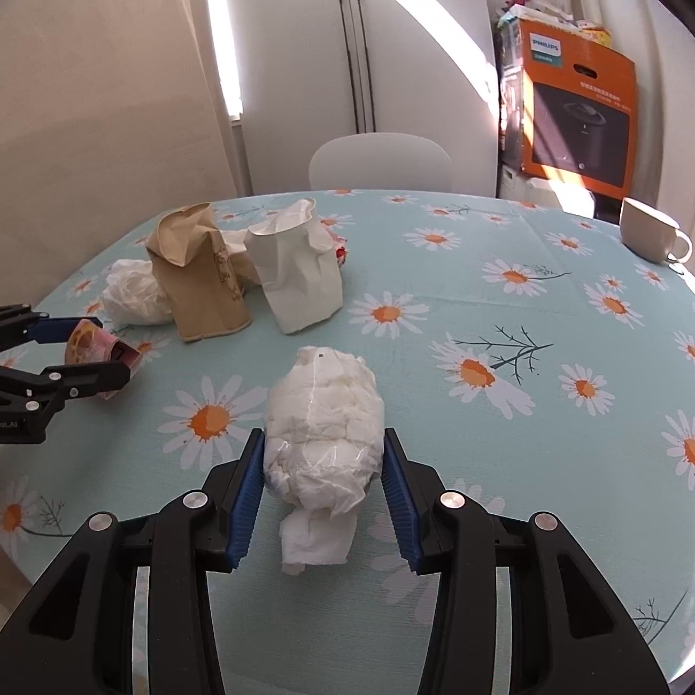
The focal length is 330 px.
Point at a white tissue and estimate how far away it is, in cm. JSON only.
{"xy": [325, 409], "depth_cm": 10.9}
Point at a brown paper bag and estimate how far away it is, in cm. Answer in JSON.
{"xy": [186, 247], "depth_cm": 19.5}
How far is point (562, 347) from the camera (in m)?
0.176
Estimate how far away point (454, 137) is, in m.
0.916
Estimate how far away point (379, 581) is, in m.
0.101
